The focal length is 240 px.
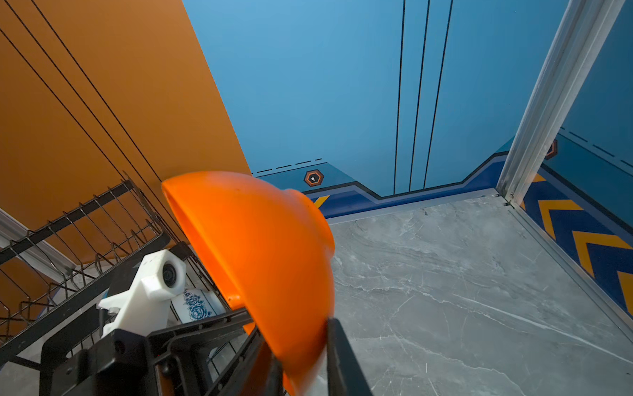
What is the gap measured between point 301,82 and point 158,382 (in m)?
0.417

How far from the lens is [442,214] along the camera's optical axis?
1.825ft

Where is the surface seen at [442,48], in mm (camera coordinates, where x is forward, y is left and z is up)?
(410, -211, 237)

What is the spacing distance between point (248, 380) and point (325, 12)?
435mm

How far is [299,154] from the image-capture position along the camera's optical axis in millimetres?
512

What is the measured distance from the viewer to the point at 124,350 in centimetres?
12.6

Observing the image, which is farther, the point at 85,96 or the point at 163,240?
the point at 85,96

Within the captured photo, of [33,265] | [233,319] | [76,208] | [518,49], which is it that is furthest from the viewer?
[33,265]

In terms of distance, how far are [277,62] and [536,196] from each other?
607mm

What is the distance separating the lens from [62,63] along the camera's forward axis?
14.28 inches

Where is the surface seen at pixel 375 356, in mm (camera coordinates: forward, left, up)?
(384, -91, -236)

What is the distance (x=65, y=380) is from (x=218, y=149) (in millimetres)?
422

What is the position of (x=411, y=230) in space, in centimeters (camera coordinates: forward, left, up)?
(54.1, -20.9, -6.7)

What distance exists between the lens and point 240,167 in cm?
51.6

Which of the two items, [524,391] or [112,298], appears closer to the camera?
[112,298]

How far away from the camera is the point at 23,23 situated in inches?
12.92

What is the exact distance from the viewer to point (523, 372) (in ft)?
1.136

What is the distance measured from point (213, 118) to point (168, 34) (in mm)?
134

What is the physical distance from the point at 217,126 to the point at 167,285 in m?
0.337

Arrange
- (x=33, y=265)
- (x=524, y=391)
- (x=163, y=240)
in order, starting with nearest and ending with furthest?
(x=163, y=240)
(x=524, y=391)
(x=33, y=265)

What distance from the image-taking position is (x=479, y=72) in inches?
17.33

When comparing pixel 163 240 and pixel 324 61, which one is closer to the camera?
pixel 163 240

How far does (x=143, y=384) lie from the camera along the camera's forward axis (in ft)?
0.419
